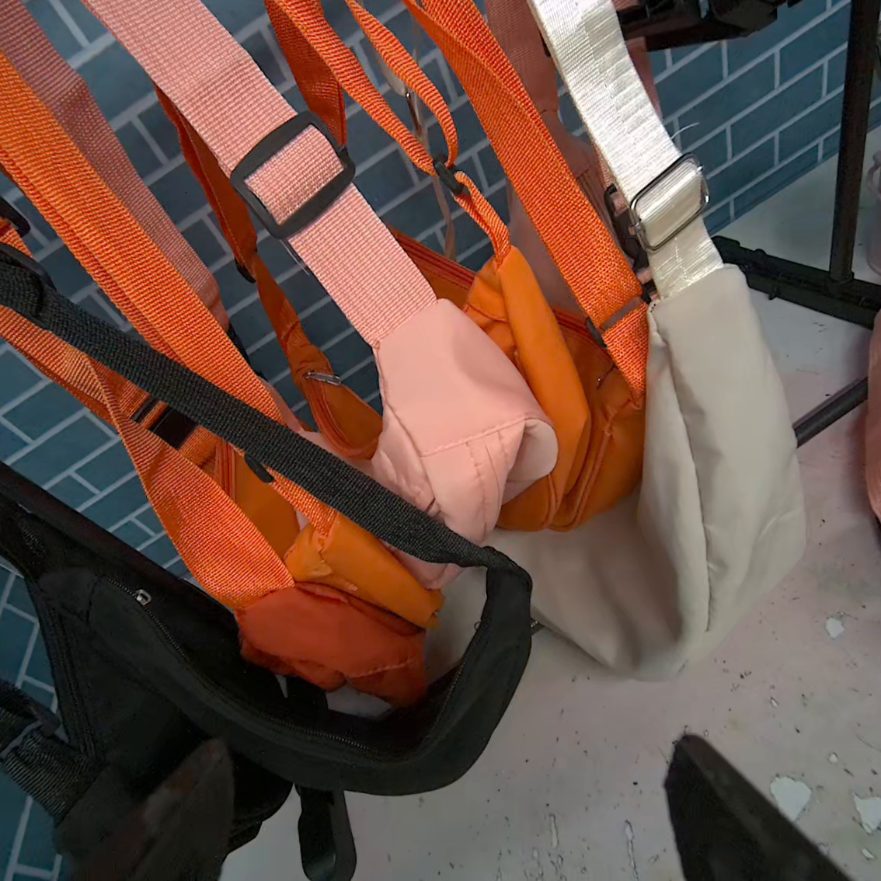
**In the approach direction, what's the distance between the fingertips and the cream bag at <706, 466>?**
~6.2 inches.

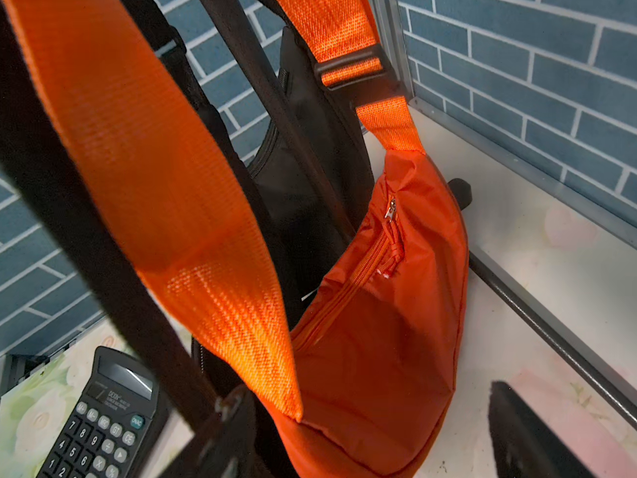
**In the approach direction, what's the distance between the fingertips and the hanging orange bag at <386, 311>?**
~6.3 inches.

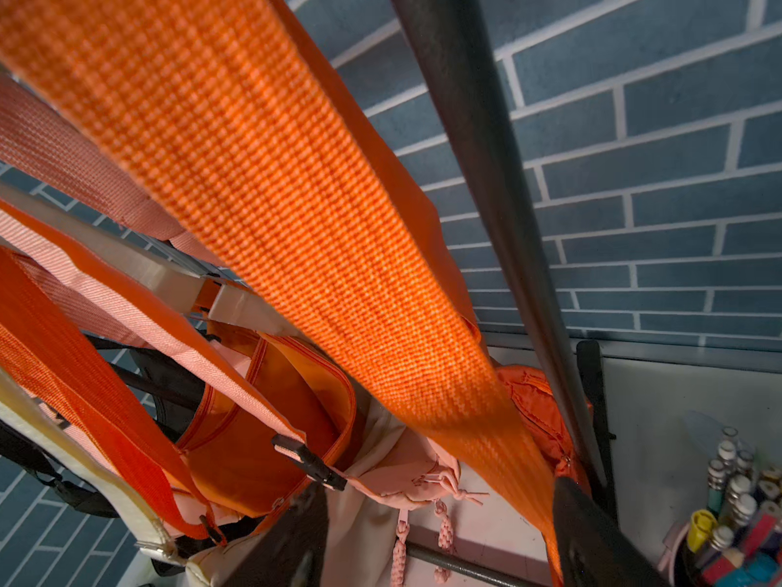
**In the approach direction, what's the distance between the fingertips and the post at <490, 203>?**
~1.1 inches.

